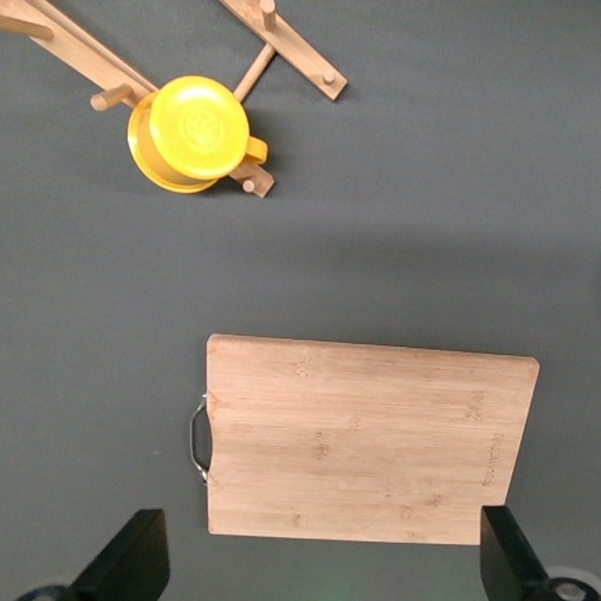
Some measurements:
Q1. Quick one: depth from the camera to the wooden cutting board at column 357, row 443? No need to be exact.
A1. 0.57 m.

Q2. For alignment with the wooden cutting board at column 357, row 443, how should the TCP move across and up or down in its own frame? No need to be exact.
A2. 0.01 m to the right, then 0.08 m down.

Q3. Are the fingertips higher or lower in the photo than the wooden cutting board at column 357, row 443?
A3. Lower.

